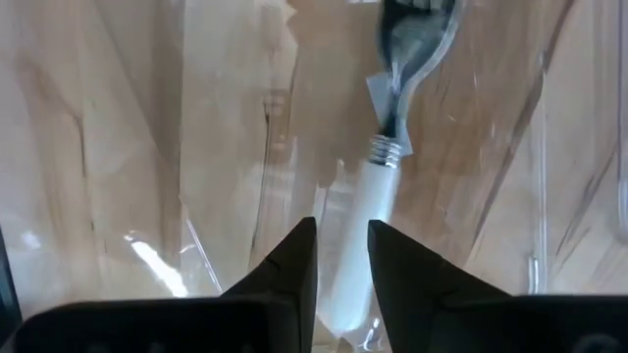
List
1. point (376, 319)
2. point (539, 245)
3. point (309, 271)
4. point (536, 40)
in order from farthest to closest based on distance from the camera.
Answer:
point (376, 319)
point (539, 245)
point (536, 40)
point (309, 271)

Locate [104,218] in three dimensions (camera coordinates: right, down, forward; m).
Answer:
(-0.106, 0.021, 0.155)

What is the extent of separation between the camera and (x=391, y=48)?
0.363 ft

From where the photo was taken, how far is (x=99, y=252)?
163 millimetres

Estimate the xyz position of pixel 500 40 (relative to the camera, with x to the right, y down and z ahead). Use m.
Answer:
(0.063, -0.047, 0.110)

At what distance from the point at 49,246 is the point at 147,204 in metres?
0.067

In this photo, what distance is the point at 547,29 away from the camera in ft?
0.353

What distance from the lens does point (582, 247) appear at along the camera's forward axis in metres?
0.134

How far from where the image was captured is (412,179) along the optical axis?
132mm

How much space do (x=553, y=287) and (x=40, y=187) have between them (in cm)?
24.5

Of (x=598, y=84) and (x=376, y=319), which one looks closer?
(x=598, y=84)

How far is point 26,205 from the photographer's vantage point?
156mm

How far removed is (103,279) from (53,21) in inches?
4.96

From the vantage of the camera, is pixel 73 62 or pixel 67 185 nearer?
pixel 73 62

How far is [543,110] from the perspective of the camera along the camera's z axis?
117mm

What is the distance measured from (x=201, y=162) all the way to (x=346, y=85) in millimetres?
70

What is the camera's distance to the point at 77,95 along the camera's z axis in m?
0.133

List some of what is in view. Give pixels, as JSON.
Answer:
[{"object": "utensil", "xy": [363, 244]}]
